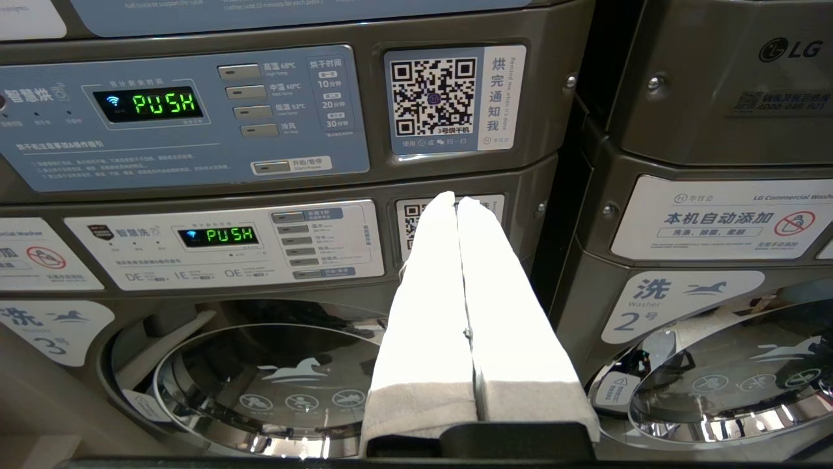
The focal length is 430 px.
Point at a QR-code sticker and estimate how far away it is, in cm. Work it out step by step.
Location: (432, 83)
Opposite edges: (393, 98), (475, 95)
Apparent size = √((475 - 393)² + (98 - 95)²) = 82 px
Real size ≈ 6.1 cm
Depth = focal length × real size / apparent size = 430 × 6.1 / 82 = 32.0 cm
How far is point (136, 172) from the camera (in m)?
0.339
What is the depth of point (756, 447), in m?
0.872
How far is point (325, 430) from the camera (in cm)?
75.2
